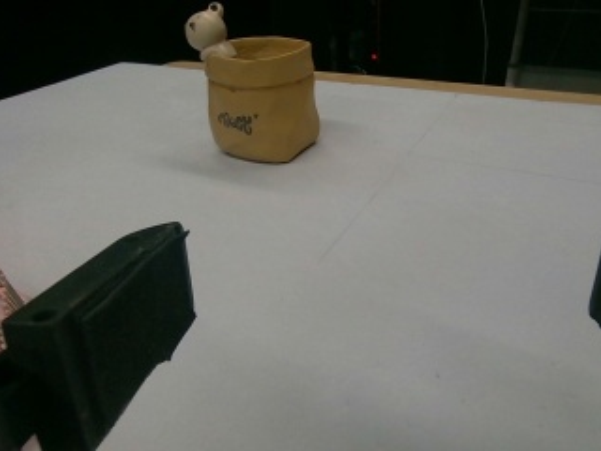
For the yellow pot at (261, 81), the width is 7.5 cm.
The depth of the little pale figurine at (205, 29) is 27.0 cm.
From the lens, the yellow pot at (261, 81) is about 27.1 cm away.
